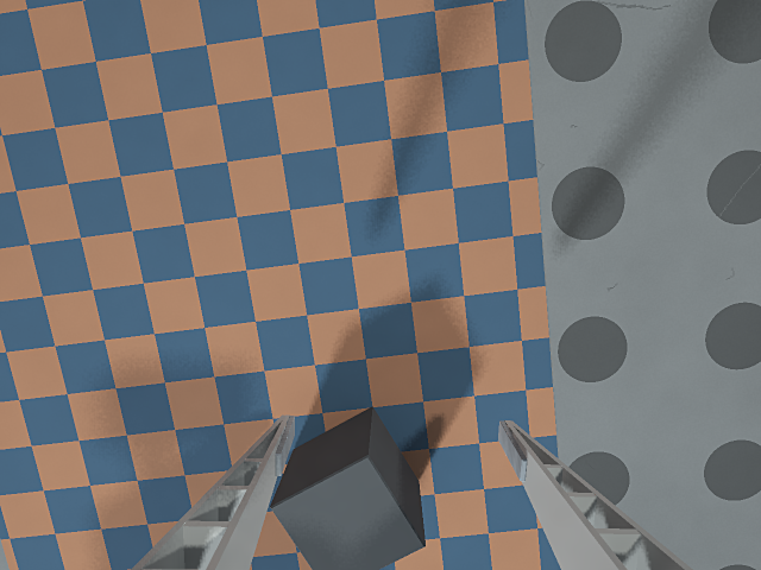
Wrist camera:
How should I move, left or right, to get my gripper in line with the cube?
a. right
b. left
b

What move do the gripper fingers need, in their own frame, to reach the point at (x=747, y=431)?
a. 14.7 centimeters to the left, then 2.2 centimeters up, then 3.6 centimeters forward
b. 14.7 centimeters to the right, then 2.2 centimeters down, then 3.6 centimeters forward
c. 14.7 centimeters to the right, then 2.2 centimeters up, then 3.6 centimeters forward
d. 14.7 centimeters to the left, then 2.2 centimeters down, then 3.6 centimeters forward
b

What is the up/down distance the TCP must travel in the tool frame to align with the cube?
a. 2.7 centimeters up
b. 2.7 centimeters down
b

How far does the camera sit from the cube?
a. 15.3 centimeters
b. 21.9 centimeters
a

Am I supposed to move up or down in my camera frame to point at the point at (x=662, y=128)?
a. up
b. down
a

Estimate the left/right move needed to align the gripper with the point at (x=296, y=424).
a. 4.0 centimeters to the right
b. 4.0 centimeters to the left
b

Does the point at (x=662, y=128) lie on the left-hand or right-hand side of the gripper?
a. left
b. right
b

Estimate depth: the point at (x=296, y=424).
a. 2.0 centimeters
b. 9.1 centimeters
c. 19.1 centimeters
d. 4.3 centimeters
c

